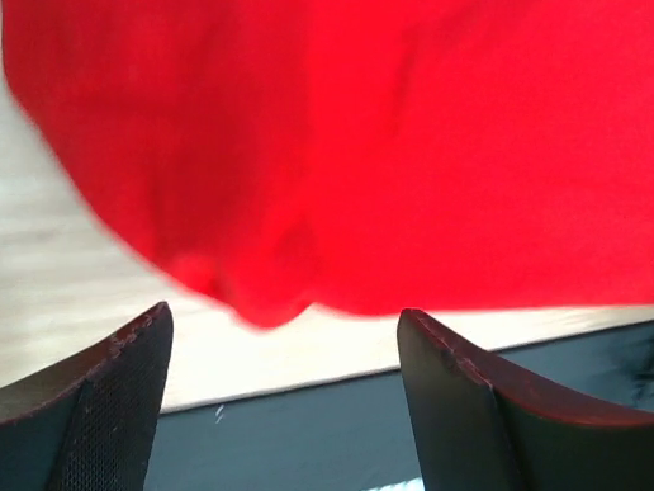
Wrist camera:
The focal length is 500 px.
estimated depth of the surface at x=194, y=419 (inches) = 11.0
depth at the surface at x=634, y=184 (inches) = 11.5
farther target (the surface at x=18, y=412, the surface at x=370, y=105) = surface at x=370, y=105
